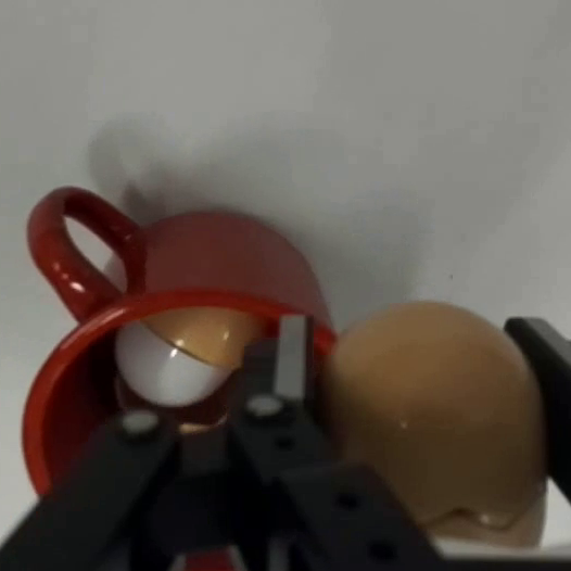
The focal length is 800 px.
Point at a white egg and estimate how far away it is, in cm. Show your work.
Location: (167, 376)
Edges: (115, 346), (207, 395)
Span in the image = √((207 − 115)² + (395 − 346)²) = 104 px
Actual span ≈ 3.2 cm
Depth = focal length × actual span / span in the image = 800 × 3.2 / 104 = 24.6 cm
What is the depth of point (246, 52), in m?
0.249
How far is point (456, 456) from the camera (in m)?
0.142
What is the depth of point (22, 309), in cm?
27.8
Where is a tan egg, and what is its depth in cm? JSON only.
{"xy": [428, 381], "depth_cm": 14.5}
